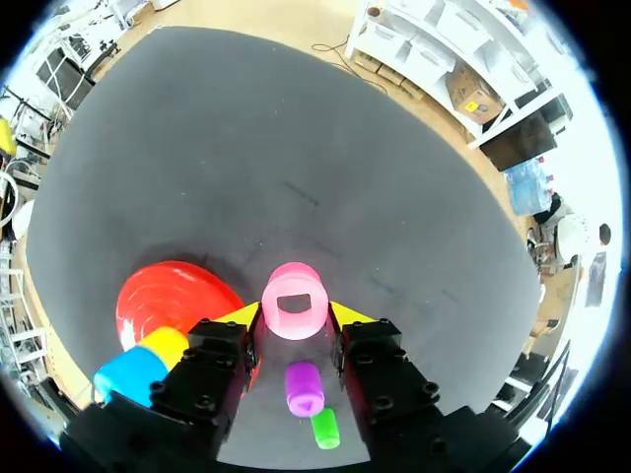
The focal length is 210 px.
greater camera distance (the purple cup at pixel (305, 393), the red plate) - the red plate
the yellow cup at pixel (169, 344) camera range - 12.8 centimeters
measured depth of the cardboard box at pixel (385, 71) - 98.4 centimeters
